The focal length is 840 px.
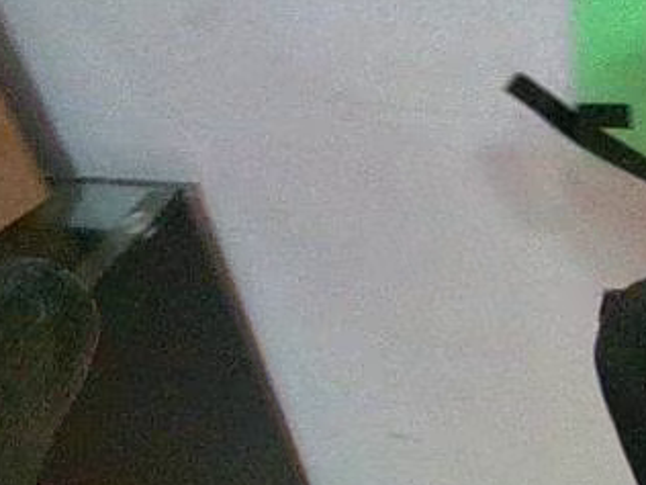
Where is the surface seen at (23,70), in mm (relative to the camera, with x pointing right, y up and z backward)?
(-254, 146, -692)

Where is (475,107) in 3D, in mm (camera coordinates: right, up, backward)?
(93, 83, -522)

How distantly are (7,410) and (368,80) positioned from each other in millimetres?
490

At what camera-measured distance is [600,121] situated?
0.489m

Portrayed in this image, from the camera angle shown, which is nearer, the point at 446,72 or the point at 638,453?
the point at 638,453

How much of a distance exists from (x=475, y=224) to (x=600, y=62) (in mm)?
150

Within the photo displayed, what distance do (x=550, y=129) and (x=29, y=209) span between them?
42.4 cm

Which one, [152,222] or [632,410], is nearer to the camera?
[632,410]

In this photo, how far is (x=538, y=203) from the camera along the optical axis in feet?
1.796

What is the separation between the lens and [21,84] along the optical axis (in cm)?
70.4

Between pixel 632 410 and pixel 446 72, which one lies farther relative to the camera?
pixel 446 72

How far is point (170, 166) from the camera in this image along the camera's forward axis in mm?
696

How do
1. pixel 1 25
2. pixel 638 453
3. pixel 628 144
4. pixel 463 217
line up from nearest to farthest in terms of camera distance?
pixel 638 453
pixel 628 144
pixel 463 217
pixel 1 25

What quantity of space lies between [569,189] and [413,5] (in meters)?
0.150

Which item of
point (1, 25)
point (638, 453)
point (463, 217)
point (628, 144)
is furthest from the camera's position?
point (1, 25)

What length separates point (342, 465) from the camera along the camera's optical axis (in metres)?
0.859

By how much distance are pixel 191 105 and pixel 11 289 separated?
22.38 inches

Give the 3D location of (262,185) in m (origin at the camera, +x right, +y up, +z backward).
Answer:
(-0.048, 0.045, -0.663)

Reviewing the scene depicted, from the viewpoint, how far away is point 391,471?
834 mm

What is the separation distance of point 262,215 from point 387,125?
0.539ft

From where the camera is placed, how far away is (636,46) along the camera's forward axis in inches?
17.95

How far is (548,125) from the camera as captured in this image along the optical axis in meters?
0.507

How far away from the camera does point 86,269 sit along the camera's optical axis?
0.607 meters
